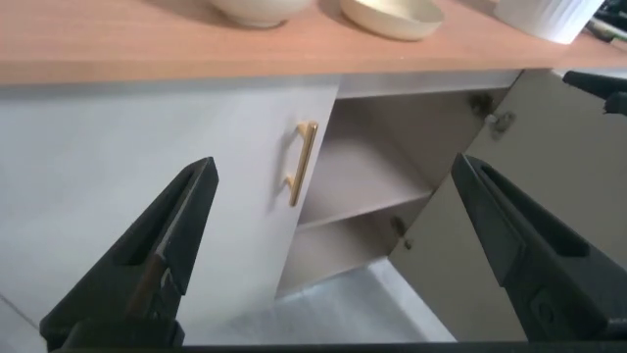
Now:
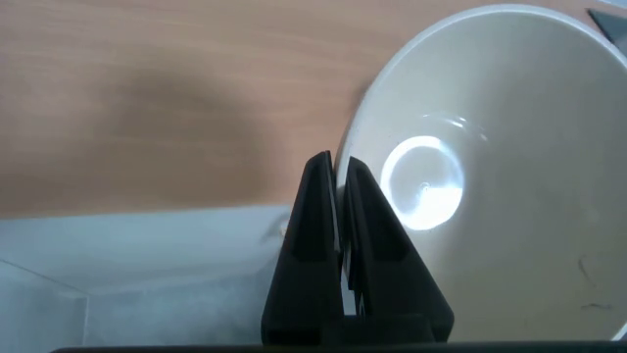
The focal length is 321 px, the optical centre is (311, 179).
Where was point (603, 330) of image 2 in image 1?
out of view
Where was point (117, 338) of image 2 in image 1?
out of view
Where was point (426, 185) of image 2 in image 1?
out of view
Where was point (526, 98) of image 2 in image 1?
out of view
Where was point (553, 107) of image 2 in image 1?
out of view
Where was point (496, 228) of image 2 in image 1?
out of view
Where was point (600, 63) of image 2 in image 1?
out of view
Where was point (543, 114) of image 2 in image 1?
out of view
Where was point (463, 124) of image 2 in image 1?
out of view
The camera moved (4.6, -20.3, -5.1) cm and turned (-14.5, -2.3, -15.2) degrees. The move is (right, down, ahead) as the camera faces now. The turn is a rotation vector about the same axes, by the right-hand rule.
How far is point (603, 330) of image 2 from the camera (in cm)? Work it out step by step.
Match in image 1: out of view, so can't triangulate
Estimated depth ≈ 12.9 cm
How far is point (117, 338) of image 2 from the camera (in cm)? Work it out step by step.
Match in image 1: out of view, so can't triangulate
Estimated depth ≈ 80.7 cm
